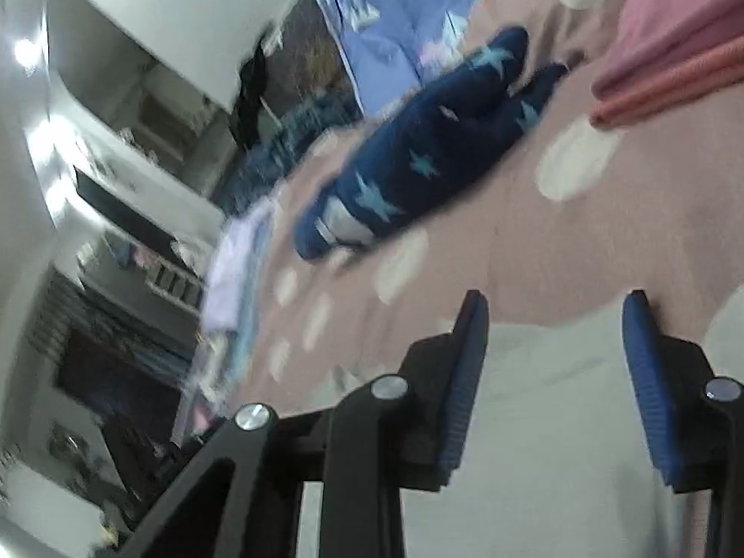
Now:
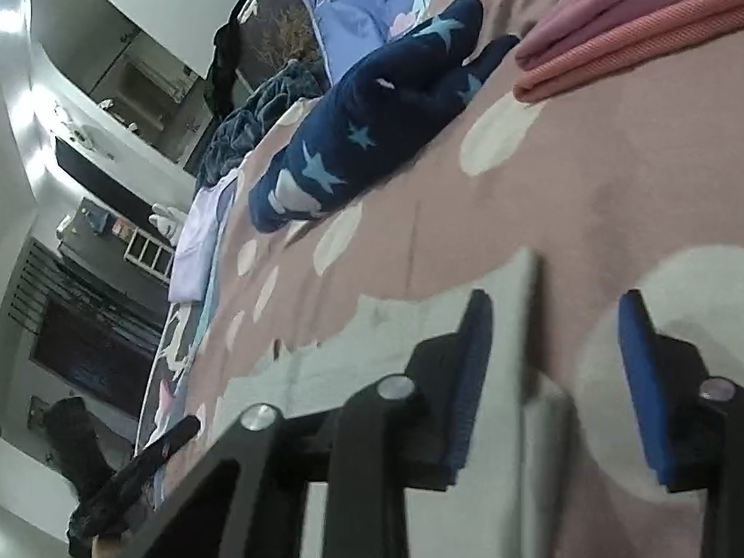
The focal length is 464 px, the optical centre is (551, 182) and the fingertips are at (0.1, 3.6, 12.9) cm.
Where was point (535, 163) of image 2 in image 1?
[623, 187]
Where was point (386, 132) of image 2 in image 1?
[449, 161]
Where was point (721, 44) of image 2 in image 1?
out of view
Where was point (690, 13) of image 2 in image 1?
out of view
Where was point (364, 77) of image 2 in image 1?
[426, 107]
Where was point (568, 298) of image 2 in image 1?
[675, 308]
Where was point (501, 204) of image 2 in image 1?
[592, 227]
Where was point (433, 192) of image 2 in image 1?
[511, 218]
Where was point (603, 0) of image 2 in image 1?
[674, 35]
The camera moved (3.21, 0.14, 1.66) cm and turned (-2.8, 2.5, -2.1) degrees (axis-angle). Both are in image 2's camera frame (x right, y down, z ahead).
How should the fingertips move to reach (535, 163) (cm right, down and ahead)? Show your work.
Match in image 1: (623, 187)
Lens distortion: small
With the camera's turn undone = (623, 187) rotated by (2.8, -2.5, 2.1) degrees = (603, 167)
Disparity in x = 603 - 535 = 68 px
Pixels from centre = 603 - 551 = 52 px
Depth = (focal length · move right - pixels from centre · move ahead) / disparity = (464 · 3.21 - 52 · 1.66) / 68 = (1489.44 - 86.32) / 68 = 1403.12 / 68 = 20.6 cm
Right of the camera = (x - centre x) · depth / focal length = (535 - 551) · 20.6 / 464 = -0.7 cm
Down from the camera = (y - centre y) · depth / focal length = (163 - 182) · 20.6 / 464 = -0.8 cm
Offset = (right, down, depth) - fingertips = (-0.7, -0.8, 20.6) - (0.1, 3.6, 12.9) = (-0.8, -4.4, 7.7) cm
Between the fingers? no
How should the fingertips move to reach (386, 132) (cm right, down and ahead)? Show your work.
Match in image 1: (449, 161)
Lens distortion: too large to triangulate
Depth by eye ≈ 33.8 cm
Right of the camera ≈ -12.6 cm
Down from the camera ≈ -3.8 cm
Offset = (right, down, depth) - fingertips = (-12.6, -3.8, 33.8) - (0.1, 3.6, 12.9) = (-12.7, -7.4, 20.9) cm
Between the fingers? no
